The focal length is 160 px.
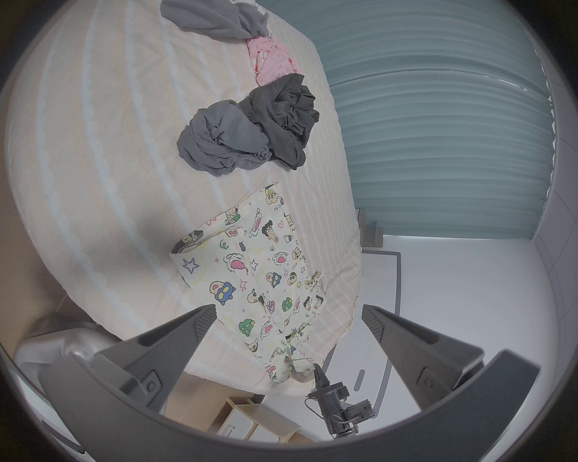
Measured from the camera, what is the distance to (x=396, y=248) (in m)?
1.525

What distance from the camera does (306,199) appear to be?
0.555 metres

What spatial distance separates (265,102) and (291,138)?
0.095m

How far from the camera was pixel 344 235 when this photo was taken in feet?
3.419

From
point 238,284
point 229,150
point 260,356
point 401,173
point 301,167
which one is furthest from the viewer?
point 401,173

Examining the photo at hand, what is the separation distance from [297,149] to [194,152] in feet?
0.846

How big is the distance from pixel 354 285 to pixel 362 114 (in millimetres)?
1396

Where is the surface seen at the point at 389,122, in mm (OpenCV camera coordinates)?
(862, -927, 1009)

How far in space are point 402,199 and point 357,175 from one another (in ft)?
1.787

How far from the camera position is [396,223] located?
1.610 m

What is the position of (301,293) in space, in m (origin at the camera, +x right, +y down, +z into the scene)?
(0.046, 0.224, 0.537)

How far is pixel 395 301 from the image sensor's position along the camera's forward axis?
1.085 metres

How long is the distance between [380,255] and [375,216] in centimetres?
48.3

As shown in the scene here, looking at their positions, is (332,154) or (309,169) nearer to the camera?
(309,169)

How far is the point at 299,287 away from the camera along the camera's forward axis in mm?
522

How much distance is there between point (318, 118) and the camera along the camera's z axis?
47.5 centimetres

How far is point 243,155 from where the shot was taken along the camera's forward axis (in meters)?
0.267

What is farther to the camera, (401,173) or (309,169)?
(401,173)

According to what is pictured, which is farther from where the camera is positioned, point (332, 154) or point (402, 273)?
point (402, 273)

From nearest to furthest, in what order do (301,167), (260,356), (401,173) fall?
(260,356)
(301,167)
(401,173)

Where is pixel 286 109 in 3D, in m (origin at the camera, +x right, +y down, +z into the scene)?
(-0.005, -0.285, 0.308)

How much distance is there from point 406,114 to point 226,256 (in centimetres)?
160.5

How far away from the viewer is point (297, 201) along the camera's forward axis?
0.509m
